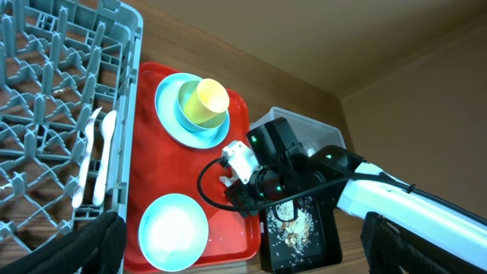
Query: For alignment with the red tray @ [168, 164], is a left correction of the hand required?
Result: yes
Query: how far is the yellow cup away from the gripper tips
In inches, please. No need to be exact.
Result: 16 inches
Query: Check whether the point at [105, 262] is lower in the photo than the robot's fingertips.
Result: yes
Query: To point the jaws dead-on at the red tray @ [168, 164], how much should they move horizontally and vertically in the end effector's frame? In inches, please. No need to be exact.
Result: left 6 inches, down 7 inches
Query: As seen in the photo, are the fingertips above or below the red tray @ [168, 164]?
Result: below
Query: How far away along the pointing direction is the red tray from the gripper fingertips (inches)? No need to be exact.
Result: 13 inches
